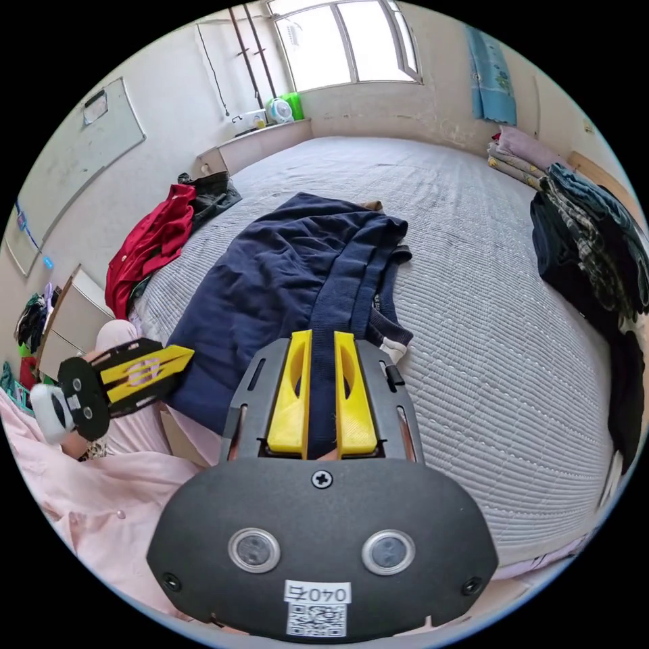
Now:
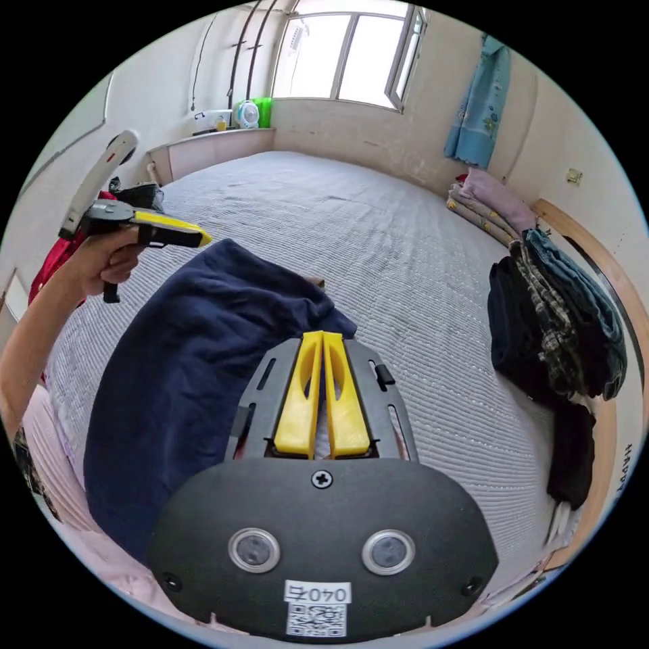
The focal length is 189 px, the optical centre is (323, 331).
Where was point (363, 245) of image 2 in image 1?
[414, 192]
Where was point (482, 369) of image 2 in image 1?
[530, 275]
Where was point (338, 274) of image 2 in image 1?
[396, 210]
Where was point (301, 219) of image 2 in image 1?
[359, 181]
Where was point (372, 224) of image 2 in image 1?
[419, 179]
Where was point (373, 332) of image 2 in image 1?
[429, 240]
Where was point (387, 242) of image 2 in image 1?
[434, 190]
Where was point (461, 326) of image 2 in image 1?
[506, 244]
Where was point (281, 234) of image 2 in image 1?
[345, 191]
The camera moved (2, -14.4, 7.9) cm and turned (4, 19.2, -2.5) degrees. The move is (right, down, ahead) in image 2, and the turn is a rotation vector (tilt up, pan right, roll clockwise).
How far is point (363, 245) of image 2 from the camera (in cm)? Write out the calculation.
In image 1: (414, 192)
Lens distortion: too large to triangulate
Estimated depth ≈ 42.7 cm
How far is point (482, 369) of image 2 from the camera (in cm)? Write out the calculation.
In image 1: (530, 275)
Lens distortion: too large to triangulate
Estimated depth ≈ 27.4 cm
